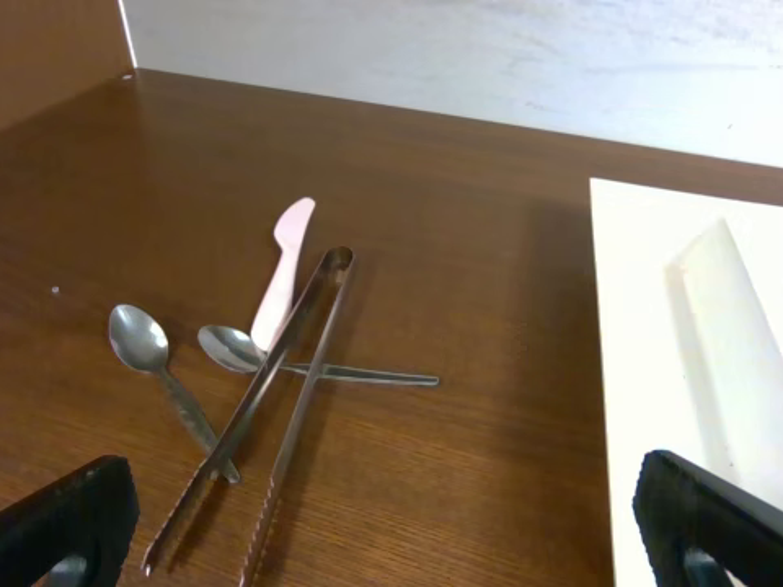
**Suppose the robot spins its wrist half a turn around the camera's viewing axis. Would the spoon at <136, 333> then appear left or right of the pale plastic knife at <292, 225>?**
right

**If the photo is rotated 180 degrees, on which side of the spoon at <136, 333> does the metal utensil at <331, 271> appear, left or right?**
left

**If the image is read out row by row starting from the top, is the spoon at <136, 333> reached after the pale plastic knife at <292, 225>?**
yes

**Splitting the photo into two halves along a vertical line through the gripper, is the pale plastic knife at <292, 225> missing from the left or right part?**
right

